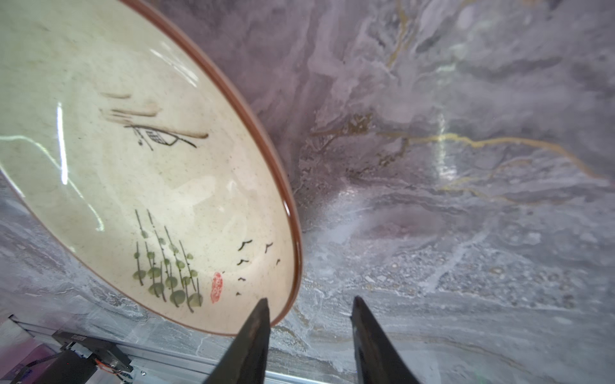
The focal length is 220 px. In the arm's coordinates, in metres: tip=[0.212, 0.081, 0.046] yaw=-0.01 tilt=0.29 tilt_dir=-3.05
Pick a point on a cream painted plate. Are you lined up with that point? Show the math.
Cream painted plate: pixel (139, 162)
Going straight down, the gripper lands at: (325, 247)
Offset right in the picture ~ -0.107 m
Offset up in the picture ~ 0.043 m
Picture right, in the arm's axes = (cos(yaw), sin(yaw)) = (cos(-0.01), sin(-0.01)) = (1.000, -0.010)
Picture up, in the arm's axes = (-sin(yaw), cos(yaw)) = (0.010, 1.000)
Move = offset right * picture right + offset up * picture up = -0.107 * (1.000, -0.010) + 0.043 * (0.010, 1.000) = (-0.107, 0.044) m
New position = tip + move = (0.212, 0.081) + (-0.107, 0.044) = (0.105, 0.125) m
Distance to move = sqrt((-0.107)**2 + 0.044**2) = 0.116 m
Lined up (within 0.02 m)? 0.116 >= 0.02, so no
